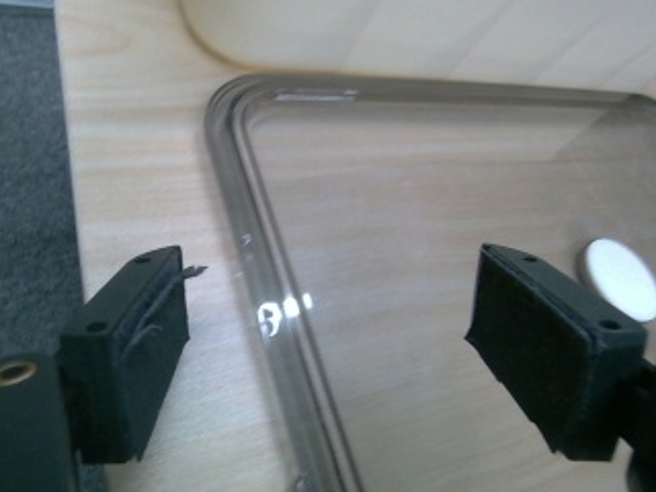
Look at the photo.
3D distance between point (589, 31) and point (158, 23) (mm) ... 189
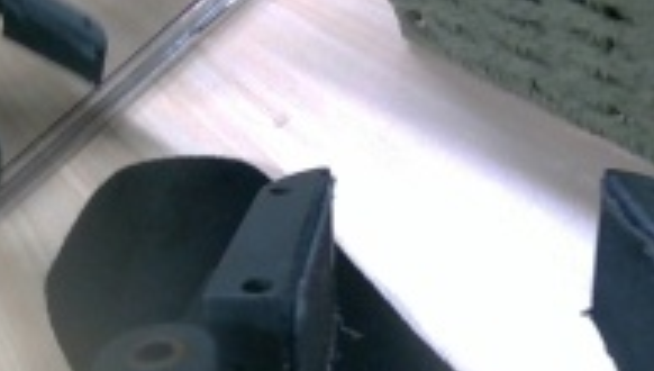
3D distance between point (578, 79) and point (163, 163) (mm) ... 139
